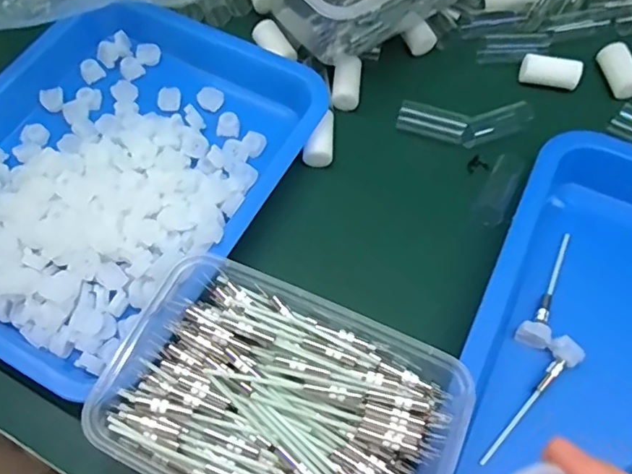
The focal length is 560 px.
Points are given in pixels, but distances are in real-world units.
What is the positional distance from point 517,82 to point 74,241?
1.184ft

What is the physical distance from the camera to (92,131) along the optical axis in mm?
403

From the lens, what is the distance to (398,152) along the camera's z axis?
0.43m

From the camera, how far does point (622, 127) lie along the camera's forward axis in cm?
45.1

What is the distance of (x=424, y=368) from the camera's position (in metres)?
0.30

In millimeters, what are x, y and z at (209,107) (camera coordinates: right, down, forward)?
(-83, -98, 429)

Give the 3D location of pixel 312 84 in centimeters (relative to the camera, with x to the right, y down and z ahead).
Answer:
(-0.5, -10.9, 41.7)

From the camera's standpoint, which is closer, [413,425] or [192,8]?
[413,425]

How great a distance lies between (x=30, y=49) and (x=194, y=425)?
12.61 inches

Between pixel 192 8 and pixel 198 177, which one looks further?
pixel 192 8

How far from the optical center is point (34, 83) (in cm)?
41.5

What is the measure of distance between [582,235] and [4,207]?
1.294 ft

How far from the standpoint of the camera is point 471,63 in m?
0.48

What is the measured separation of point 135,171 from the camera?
0.37 meters

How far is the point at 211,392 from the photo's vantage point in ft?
0.89

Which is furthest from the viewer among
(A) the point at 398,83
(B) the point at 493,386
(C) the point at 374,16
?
(A) the point at 398,83

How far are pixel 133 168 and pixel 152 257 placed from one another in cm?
6.8

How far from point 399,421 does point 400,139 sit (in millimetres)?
236

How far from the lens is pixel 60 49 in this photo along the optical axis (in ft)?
1.40

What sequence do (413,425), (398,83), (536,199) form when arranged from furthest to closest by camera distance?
(398,83) → (536,199) → (413,425)

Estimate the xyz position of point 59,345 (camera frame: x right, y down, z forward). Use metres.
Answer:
(-0.153, 0.064, 0.315)

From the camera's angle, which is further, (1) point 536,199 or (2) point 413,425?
(1) point 536,199

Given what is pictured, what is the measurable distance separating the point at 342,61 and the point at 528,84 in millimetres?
149
